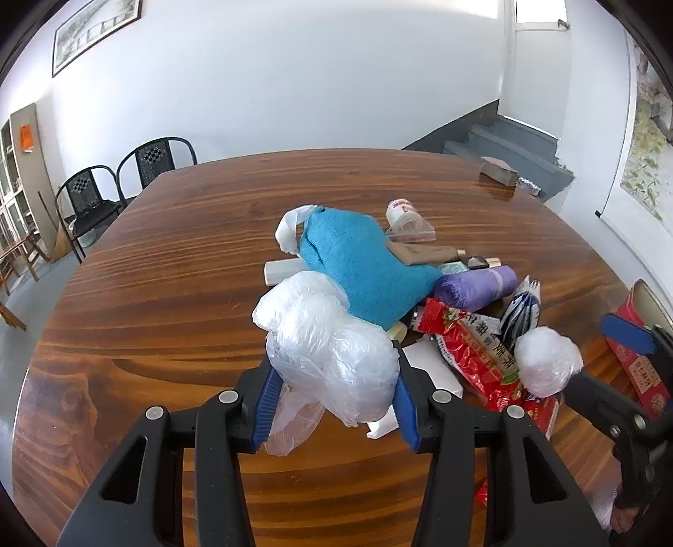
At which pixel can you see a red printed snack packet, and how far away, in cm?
(471, 349), 15.2 cm

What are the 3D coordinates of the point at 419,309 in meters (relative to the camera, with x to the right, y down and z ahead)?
(0.063, 0.020, 0.177)

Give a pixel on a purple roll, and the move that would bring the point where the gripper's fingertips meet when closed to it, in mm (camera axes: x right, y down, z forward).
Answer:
(475, 285), offset (115, -31, 53)

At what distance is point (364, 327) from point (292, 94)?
5.899 ft

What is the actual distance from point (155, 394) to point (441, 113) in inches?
84.02

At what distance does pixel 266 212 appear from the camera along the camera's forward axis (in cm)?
35.5

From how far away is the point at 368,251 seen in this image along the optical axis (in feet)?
0.60

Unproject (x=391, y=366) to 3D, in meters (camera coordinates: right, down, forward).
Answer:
(0.022, 0.032, 0.091)

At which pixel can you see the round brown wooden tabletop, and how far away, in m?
[176, 269], 0.262 m

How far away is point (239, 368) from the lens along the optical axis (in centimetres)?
17.8

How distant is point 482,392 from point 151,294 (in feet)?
1.04

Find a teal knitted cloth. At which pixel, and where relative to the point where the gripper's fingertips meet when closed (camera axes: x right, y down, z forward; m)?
[361, 264], offset (0.021, -0.046, 0.045)

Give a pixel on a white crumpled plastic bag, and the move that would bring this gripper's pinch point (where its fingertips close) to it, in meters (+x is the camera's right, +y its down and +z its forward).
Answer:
[327, 353], offset (-0.001, -0.008, -0.036)

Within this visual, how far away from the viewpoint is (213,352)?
18.7 cm

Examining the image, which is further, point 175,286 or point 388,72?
point 388,72

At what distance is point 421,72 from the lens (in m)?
1.28

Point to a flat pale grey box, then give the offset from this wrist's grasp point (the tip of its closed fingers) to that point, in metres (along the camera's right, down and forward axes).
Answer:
[281, 269], offset (-0.044, -0.046, 0.095)

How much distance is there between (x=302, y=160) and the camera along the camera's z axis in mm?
541

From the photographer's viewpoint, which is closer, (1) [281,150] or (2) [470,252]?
(2) [470,252]

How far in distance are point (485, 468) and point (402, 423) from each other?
11.7cm

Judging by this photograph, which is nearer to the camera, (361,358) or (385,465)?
(361,358)

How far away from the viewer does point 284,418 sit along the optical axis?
0.340ft

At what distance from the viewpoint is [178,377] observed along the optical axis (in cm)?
16.7
